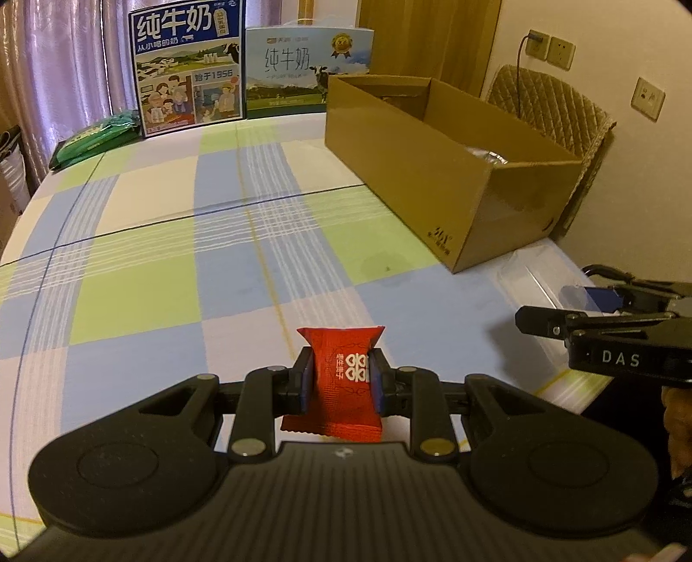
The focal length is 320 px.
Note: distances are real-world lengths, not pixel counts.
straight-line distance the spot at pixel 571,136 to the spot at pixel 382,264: 0.713 m
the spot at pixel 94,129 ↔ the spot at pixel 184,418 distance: 0.695 m
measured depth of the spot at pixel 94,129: 0.458 m
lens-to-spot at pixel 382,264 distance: 0.336 m
